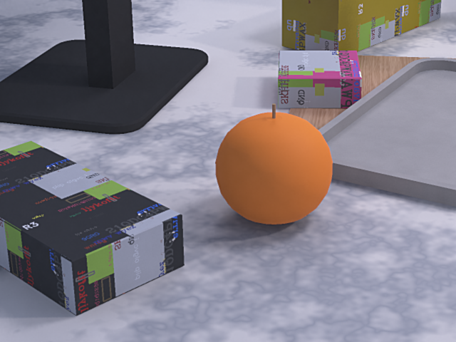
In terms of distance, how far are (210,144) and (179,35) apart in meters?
0.312

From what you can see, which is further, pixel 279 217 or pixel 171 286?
pixel 279 217

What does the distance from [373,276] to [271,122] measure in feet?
0.416

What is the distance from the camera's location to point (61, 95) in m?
0.951

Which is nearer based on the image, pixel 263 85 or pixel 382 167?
pixel 382 167

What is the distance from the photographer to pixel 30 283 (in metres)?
0.660

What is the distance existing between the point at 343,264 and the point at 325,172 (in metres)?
0.067

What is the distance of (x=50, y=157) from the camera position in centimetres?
75.2

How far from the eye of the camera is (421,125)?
34.90 inches

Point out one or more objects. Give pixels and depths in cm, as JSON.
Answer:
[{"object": "box", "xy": [80, 230], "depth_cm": 64.7}]

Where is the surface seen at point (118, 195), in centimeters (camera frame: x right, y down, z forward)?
(-7.3, 1.6, 69.2)

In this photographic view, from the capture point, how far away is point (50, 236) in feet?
2.100

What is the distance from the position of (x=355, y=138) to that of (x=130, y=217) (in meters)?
0.268

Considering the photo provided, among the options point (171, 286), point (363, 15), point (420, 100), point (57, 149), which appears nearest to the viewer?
point (171, 286)

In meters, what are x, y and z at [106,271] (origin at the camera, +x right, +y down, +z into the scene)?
(-0.074, 0.061, 0.634)

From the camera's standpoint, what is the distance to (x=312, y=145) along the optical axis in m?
0.701

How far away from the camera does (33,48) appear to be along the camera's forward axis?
1.117 metres

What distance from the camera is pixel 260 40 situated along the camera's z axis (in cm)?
112.8
